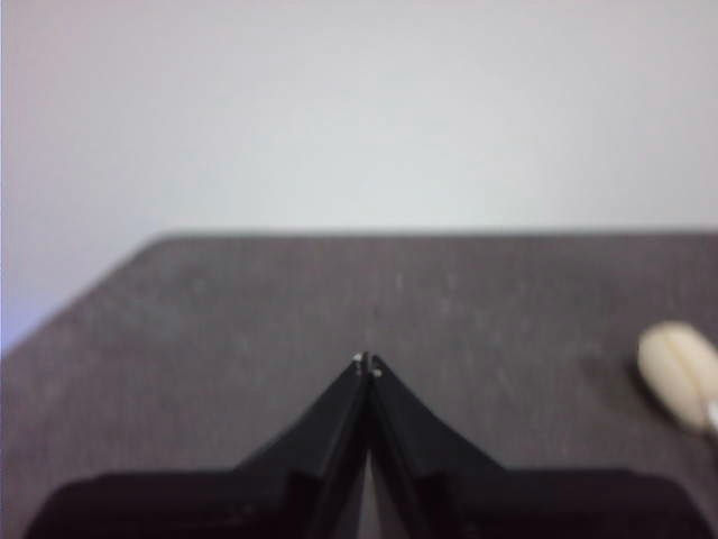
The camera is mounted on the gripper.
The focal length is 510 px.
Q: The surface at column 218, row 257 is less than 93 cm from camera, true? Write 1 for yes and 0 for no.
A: 1
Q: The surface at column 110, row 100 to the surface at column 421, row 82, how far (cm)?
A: About 43.8 cm
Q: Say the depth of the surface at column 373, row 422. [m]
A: About 0.110 m
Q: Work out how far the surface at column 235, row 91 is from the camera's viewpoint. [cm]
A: About 71.6 cm
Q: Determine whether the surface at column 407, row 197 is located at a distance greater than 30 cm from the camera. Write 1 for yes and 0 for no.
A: 1
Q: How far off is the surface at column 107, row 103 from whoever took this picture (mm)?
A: About 726 mm
